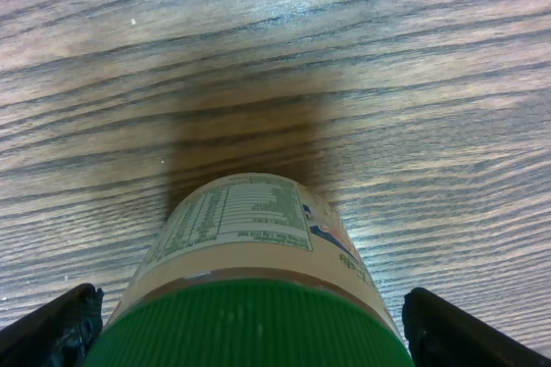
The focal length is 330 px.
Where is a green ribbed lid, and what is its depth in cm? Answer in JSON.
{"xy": [240, 322], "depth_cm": 5.1}
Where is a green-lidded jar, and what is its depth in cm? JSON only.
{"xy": [251, 292], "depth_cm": 5.7}
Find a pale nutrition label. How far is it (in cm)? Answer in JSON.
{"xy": [247, 210], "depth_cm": 8.2}
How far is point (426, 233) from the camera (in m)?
0.123
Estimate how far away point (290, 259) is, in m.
0.066
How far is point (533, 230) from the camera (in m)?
0.123
